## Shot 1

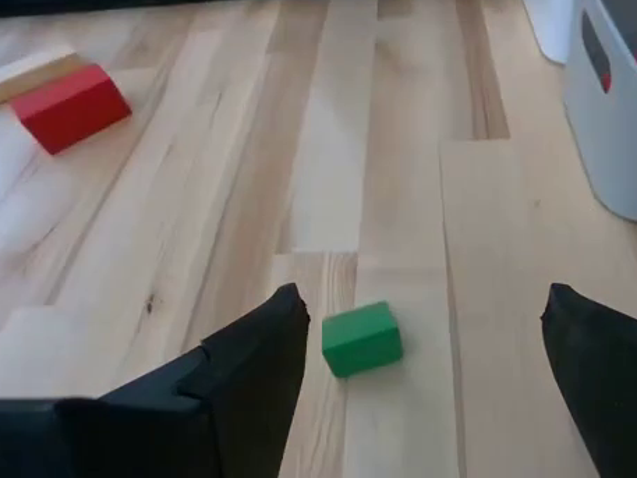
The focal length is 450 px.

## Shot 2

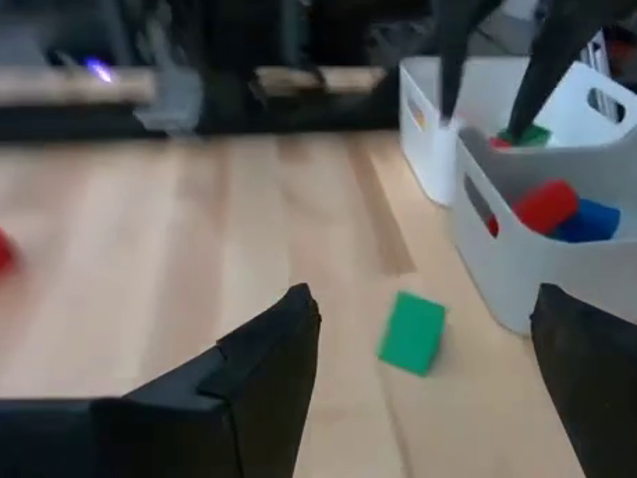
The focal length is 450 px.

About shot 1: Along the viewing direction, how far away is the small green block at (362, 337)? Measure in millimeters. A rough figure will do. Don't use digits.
One hundred seventy-eight millimetres
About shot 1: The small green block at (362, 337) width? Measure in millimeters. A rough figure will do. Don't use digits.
Thirty-one millimetres
